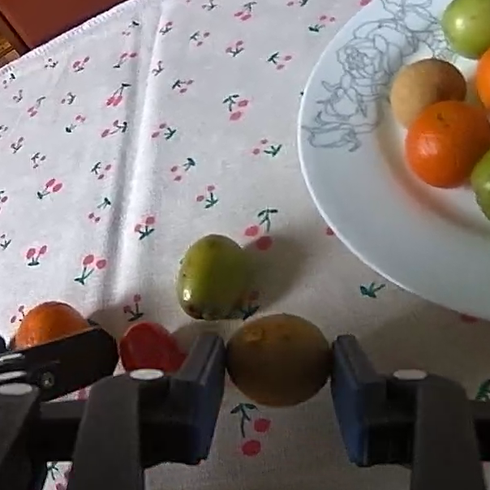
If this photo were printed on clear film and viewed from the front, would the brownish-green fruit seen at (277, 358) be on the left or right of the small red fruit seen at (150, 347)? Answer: Right.
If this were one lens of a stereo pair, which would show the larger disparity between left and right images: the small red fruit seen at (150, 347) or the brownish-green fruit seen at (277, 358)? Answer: The brownish-green fruit.
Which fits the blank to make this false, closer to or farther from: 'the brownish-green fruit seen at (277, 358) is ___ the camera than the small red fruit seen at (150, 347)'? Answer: Farther from.
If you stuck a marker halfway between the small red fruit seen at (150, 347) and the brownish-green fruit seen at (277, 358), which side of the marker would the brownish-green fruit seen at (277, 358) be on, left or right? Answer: Right.
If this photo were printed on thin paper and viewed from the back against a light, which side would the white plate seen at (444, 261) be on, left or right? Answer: Left.
